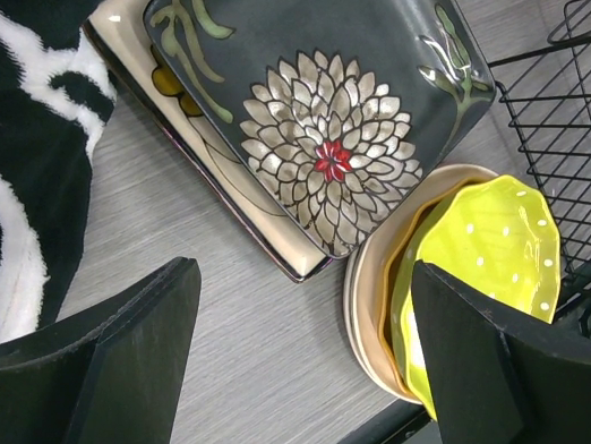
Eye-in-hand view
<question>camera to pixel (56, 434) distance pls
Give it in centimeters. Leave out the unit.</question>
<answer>6.7</answer>
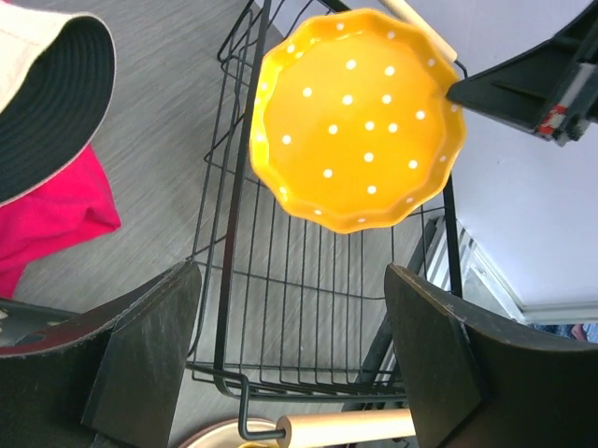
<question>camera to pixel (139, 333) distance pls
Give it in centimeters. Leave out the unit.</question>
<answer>9.0</answer>
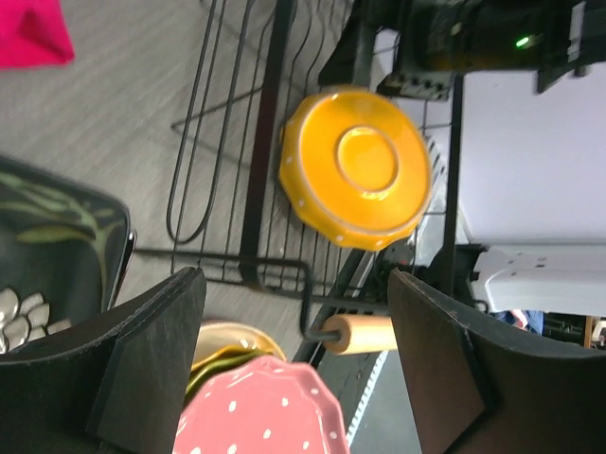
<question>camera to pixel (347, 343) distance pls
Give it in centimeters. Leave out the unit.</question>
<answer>17.6</answer>
